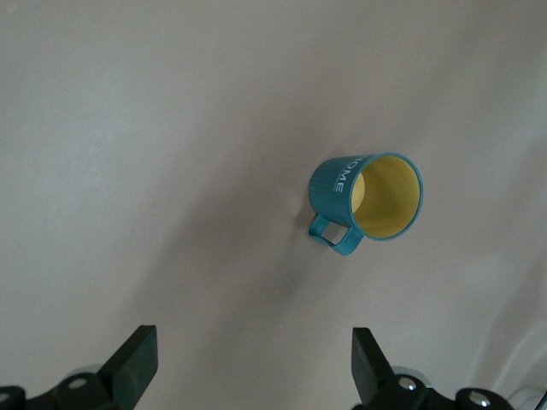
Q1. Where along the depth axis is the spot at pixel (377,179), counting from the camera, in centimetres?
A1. approx. 36.4 centimetres

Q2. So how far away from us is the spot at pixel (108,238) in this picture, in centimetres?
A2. approx. 31.8 centimetres

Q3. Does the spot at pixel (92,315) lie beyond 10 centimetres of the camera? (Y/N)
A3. Y

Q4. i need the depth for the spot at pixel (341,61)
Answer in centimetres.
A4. approx. 37.7 centimetres

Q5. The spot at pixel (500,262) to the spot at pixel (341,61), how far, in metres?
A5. approx. 0.390 metres

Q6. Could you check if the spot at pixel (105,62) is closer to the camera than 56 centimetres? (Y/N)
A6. Y

